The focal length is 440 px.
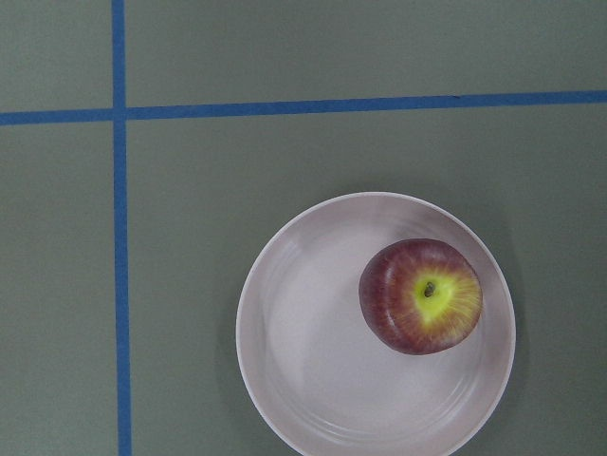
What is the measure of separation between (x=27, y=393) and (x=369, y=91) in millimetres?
358

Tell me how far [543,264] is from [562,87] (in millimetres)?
144

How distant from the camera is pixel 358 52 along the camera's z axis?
0.35 m

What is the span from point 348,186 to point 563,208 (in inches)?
6.78

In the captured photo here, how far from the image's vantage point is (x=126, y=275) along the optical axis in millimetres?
345

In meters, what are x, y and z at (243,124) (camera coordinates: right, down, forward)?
(-0.048, -0.084, 0.351)

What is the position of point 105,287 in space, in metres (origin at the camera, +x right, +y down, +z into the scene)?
(-0.155, 0.045, 0.344)

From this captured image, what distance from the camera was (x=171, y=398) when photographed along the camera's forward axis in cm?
34.1

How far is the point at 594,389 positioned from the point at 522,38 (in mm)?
284

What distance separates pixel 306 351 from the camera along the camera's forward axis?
33.8 cm

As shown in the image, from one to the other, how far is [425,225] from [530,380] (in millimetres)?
148

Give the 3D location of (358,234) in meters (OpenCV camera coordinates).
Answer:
(0.043, 0.003, 0.341)

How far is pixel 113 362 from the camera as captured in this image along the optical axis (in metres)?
0.34

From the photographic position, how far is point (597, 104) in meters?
0.35

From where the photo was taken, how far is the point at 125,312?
34.4 cm

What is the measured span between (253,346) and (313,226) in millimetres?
100

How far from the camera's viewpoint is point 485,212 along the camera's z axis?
0.35 metres

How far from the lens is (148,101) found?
0.35 meters
